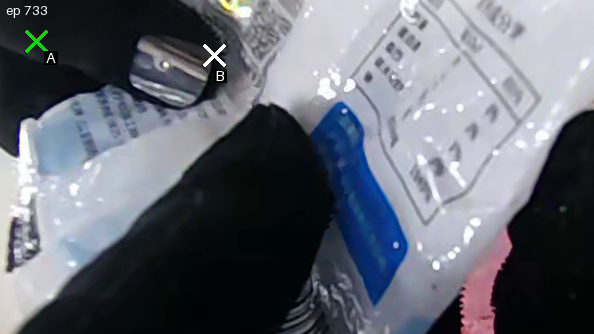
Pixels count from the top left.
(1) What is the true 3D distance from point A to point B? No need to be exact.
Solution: Looks like 4 cm.
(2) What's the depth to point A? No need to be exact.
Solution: 13 cm from the camera.
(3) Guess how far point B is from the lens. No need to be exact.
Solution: That's 13 cm.
